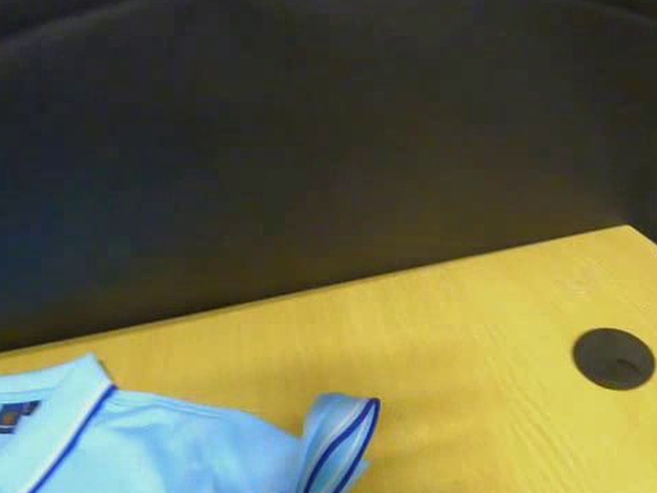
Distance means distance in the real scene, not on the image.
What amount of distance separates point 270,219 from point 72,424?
199 mm

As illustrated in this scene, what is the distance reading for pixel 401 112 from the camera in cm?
23.8

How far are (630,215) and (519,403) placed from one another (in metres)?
0.26

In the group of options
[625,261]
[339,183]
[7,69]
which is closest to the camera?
[7,69]

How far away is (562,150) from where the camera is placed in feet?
0.92

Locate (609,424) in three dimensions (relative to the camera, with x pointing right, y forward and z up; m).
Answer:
(0.154, 0.185, -0.100)

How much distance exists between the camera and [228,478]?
19.6 centimetres

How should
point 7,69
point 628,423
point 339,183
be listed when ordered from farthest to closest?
point 339,183 > point 628,423 > point 7,69

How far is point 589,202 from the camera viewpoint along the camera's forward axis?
0.33m

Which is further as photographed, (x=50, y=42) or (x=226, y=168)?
(x=226, y=168)

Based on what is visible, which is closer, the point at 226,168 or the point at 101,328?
the point at 226,168

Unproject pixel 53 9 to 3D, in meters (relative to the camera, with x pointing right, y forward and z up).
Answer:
(-0.118, 0.146, 0.129)

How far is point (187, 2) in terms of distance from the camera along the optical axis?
0.549ft

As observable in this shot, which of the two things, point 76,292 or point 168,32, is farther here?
point 76,292

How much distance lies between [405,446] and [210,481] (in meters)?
0.10

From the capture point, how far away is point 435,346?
0.860 feet

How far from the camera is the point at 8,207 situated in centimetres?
20.8

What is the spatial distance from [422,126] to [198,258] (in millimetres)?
169

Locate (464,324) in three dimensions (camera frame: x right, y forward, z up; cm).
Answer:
(8.9, 27.6, -5.6)

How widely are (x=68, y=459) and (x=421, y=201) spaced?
0.30 metres

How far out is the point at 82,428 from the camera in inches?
9.12

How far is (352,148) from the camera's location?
0.815ft

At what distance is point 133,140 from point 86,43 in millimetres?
65
